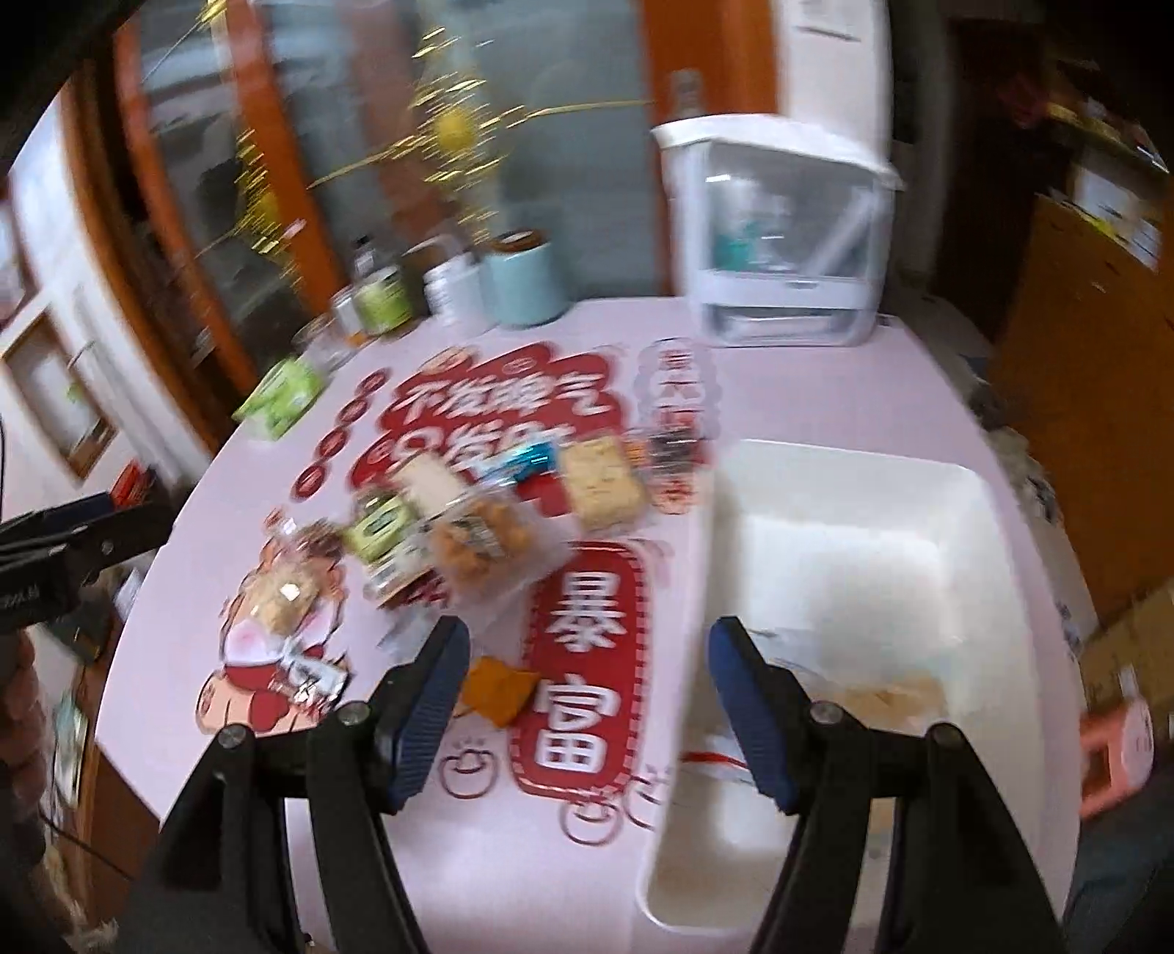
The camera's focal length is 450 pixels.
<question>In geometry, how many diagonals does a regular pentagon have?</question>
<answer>A regular pentagon has five diagonals.</answer>
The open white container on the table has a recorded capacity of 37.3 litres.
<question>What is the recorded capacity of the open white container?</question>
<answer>The recorded capacity of the open white container is 37.3 litres.</answer>
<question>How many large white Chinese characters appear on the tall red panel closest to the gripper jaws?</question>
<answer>There are two large white characters on that panel.</answer>
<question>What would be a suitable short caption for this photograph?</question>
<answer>Gripper above a snack-strewn table</answer>
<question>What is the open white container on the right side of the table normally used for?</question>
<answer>It is normally used for holding or storing items.</answer>
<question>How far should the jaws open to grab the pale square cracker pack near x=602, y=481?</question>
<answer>about 2.4 inches</answer>
